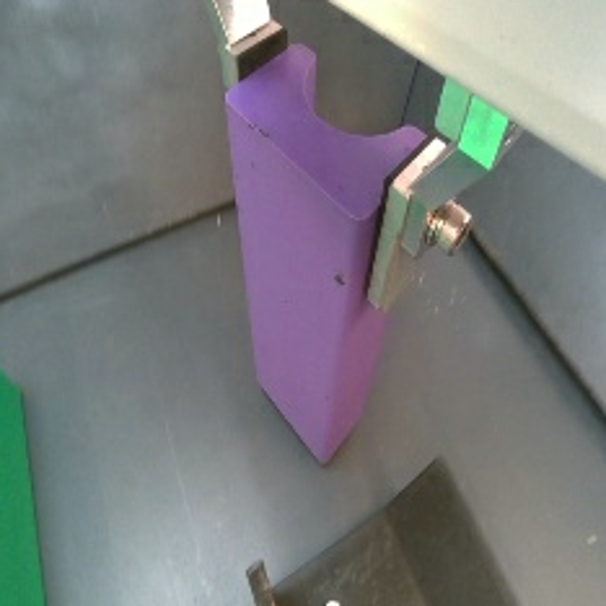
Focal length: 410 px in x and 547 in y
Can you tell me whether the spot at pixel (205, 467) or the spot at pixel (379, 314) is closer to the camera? The spot at pixel (379, 314).
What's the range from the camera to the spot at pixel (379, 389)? 0.268 metres.
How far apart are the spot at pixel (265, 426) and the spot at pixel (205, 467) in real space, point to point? 0.040 metres.
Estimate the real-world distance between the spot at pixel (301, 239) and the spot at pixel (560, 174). 0.233 metres.
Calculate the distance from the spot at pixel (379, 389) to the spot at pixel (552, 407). 0.113 metres.
